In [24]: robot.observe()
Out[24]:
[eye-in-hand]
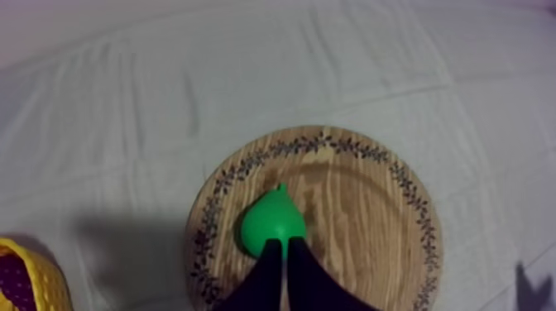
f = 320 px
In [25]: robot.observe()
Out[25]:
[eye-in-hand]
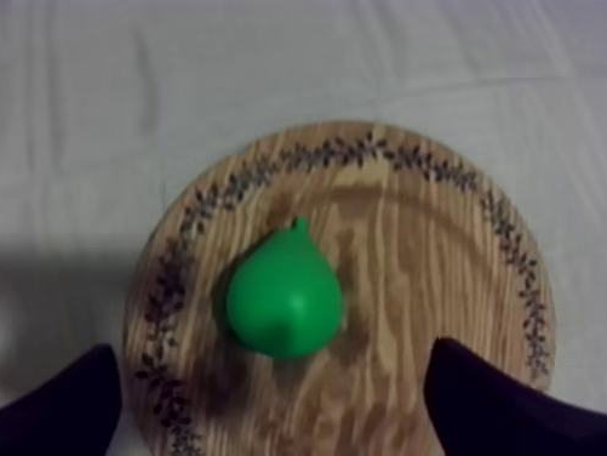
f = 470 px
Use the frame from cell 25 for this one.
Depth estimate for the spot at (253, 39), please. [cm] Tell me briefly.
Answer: Close to 38.5 centimetres.
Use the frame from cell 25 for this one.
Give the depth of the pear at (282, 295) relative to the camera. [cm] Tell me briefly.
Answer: Roughly 29.0 centimetres from the viewpoint.
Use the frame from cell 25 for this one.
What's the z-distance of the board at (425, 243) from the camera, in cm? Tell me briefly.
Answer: About 35.5 centimetres from the camera.
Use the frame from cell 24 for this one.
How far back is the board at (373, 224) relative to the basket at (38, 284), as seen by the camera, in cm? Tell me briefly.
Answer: Around 16.8 centimetres deeper.
